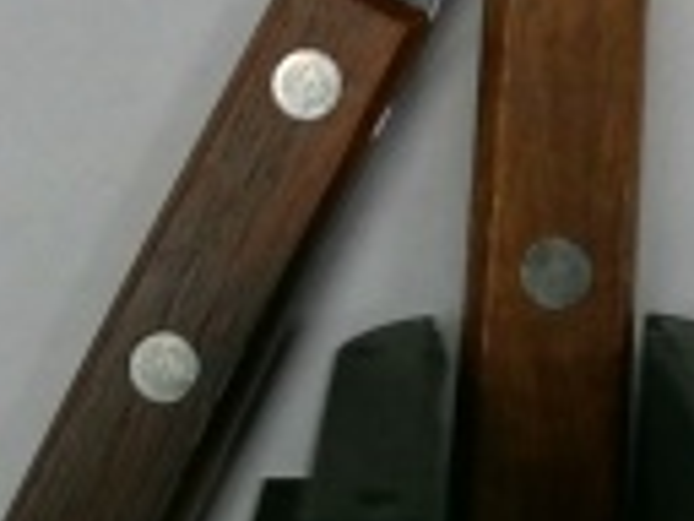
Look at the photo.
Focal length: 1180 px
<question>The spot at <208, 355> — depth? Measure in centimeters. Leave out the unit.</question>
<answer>10.2</answer>
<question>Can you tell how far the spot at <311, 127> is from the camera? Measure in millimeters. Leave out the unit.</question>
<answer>101</answer>
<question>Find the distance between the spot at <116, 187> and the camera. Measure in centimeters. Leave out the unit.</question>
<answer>11.1</answer>
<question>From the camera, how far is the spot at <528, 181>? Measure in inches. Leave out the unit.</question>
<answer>3.6</answer>
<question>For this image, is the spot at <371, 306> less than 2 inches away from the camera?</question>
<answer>No.</answer>
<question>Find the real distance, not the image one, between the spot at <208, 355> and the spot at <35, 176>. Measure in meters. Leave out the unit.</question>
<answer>0.025</answer>
